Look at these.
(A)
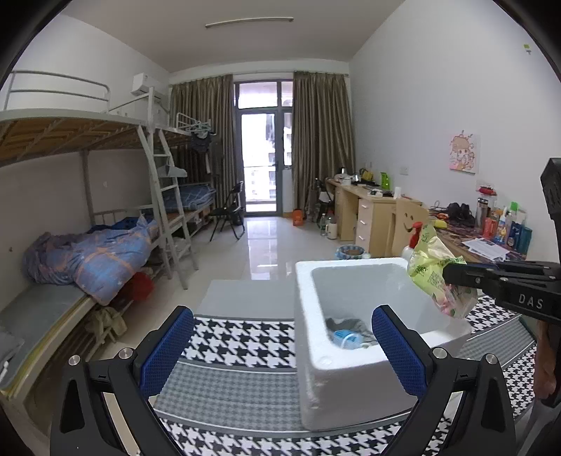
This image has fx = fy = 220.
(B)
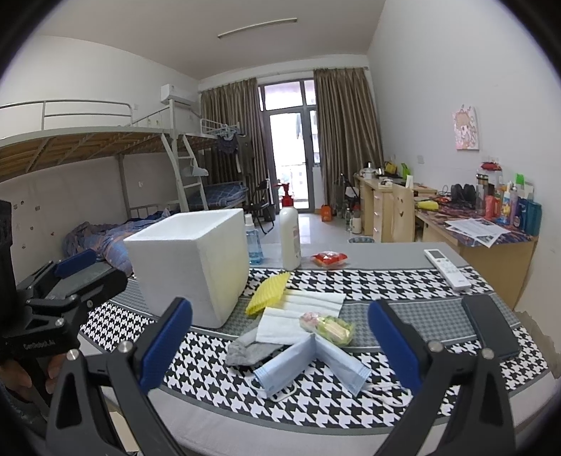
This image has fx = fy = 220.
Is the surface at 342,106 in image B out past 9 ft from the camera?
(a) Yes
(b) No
a
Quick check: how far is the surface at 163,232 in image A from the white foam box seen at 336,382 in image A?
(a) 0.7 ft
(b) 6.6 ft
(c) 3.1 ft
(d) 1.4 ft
b
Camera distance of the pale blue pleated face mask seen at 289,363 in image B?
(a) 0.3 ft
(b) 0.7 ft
b
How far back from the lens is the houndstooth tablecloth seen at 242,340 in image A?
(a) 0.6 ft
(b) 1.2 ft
b
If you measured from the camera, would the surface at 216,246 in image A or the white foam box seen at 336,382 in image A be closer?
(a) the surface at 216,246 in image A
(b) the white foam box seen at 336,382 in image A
b
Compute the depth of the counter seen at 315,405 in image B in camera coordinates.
0.6 ft
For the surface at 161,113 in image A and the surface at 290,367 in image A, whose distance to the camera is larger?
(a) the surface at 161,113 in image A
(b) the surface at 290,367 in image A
a
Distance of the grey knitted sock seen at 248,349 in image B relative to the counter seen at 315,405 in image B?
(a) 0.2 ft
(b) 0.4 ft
b
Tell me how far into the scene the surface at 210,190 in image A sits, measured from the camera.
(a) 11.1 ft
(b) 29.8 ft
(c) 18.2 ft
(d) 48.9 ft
a
